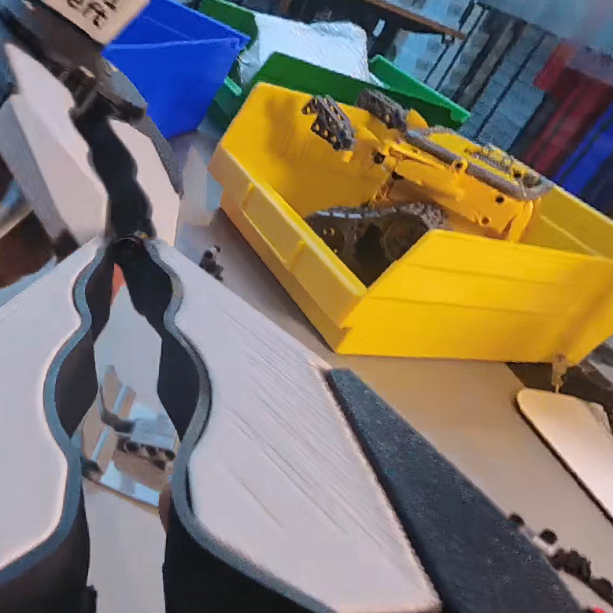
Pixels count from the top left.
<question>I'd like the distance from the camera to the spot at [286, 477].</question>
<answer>80 mm</answer>
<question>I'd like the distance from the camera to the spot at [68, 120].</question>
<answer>185 mm</answer>
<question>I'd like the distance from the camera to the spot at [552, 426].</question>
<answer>478 mm</answer>
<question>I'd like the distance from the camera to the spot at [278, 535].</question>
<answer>73 mm</answer>
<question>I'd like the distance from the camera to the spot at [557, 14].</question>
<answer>5306 mm</answer>
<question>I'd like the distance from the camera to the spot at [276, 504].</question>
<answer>76 mm</answer>
